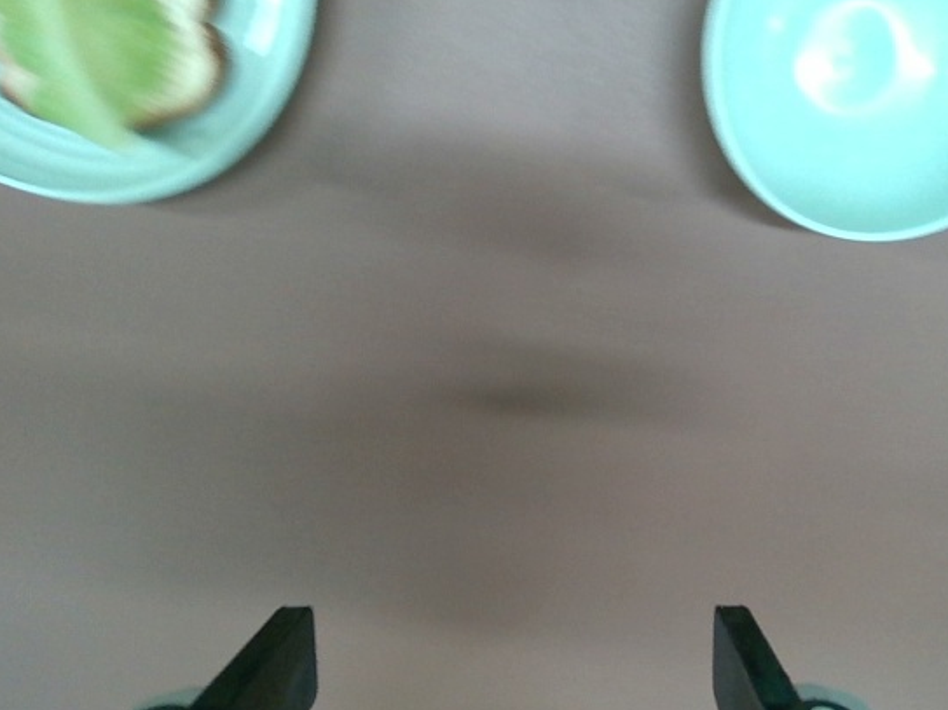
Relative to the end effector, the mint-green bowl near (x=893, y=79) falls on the right.
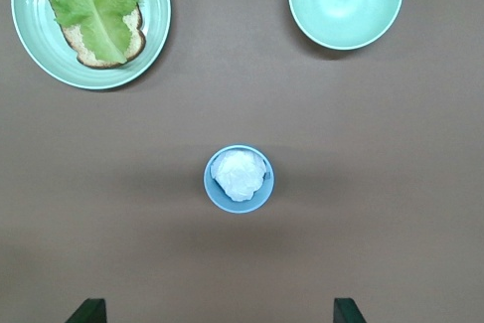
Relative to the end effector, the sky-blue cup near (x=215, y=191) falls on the left.
